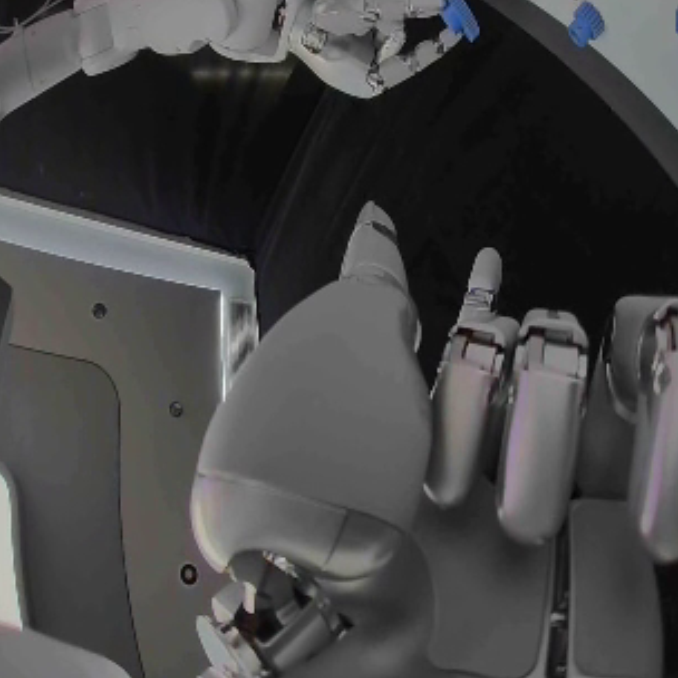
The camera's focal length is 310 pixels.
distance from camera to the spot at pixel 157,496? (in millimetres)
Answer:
1242
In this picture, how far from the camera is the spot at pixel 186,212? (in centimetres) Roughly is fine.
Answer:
152
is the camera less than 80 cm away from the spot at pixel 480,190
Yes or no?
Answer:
Yes
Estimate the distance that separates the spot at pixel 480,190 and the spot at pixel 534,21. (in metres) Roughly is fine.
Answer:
0.30
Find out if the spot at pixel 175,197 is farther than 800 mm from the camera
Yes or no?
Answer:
Yes
